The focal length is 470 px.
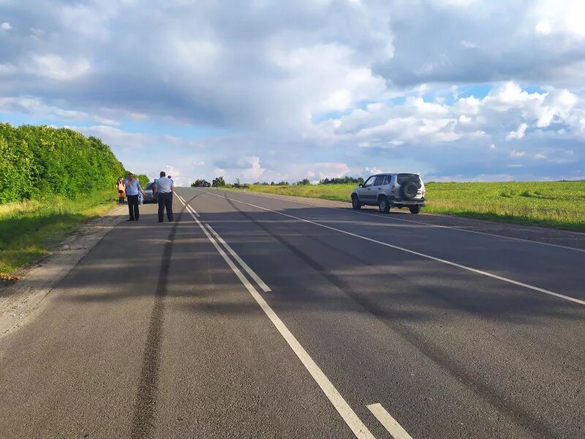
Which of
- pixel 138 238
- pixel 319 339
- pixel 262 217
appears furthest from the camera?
pixel 262 217

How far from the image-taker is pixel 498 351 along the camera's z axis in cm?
471

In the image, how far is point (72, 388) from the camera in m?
4.00

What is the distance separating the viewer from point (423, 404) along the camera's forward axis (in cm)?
363

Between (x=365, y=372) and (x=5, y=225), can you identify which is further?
(x=5, y=225)

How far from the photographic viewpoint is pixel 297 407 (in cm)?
361

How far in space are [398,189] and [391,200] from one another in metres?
0.68

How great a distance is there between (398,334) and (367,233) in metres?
9.47

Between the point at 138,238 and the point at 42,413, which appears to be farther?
the point at 138,238

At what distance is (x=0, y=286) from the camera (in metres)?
7.80

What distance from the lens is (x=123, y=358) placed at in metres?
4.61

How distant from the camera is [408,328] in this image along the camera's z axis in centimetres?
539

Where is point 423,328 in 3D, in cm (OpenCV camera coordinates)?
(151, 126, 541)

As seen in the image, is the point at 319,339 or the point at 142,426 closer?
the point at 142,426

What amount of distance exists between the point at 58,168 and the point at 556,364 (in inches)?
1173

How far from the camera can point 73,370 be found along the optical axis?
436 cm

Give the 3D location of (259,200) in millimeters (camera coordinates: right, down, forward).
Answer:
(-2608, -1494, 37469)

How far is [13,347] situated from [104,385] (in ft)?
5.53

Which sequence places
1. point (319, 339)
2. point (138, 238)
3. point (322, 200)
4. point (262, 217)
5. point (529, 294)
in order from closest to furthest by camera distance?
1. point (319, 339)
2. point (529, 294)
3. point (138, 238)
4. point (262, 217)
5. point (322, 200)

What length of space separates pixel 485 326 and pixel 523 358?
2.98ft

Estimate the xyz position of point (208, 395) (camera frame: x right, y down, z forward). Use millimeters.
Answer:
(-685, 1438, 3824)

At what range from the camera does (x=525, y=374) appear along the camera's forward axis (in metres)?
4.18

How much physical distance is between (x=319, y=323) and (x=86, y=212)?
19385 mm
